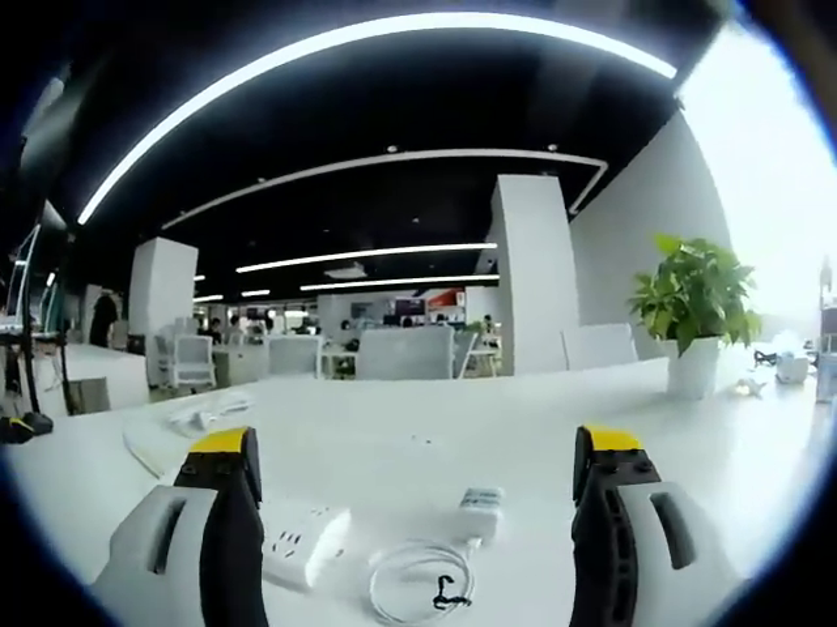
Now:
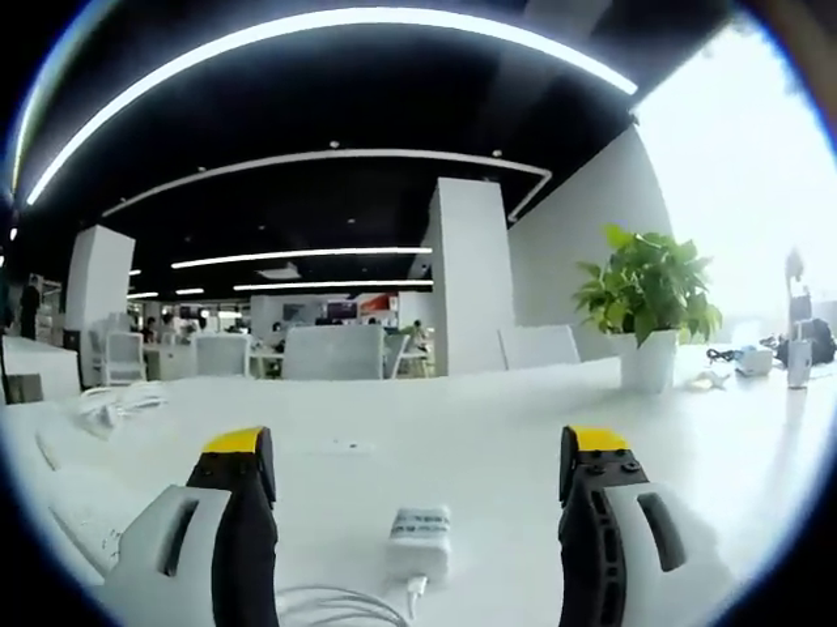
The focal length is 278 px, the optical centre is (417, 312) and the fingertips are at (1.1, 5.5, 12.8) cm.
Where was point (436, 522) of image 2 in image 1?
[492, 497]
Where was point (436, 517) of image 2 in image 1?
[492, 494]
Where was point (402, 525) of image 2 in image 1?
[468, 499]
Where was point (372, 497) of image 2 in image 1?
[443, 480]
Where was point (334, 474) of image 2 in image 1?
[409, 464]
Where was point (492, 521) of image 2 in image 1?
[536, 502]
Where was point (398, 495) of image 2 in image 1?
[464, 479]
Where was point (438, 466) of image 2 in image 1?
[498, 459]
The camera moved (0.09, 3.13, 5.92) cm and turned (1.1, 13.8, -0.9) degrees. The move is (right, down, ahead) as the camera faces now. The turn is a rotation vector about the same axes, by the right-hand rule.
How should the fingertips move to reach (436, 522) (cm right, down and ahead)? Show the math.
In image 1: (492, 497)
Lens distortion: too large to triangulate
Estimated depth ≈ 13.7 cm
Right of the camera ≈ 1.2 cm
Down from the camera ≈ 13.2 cm
Offset = (right, down, depth) - fingertips = (1.2, 13.2, 13.7) - (1.1, 5.5, 12.8) = (0.1, 7.7, 0.9) cm
Between the fingers? no
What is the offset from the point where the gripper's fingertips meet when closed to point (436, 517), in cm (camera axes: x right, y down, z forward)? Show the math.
In image 1: (492, 494)
Lens distortion: too large to triangulate
Estimated depth ≈ 14.3 cm
Right of the camera ≈ 1.2 cm
Down from the camera ≈ 13.3 cm
Offset = (right, down, depth) - fingertips = (1.2, 13.3, 14.3) - (1.1, 5.5, 12.8) = (0.1, 7.8, 1.5) cm
Between the fingers? no
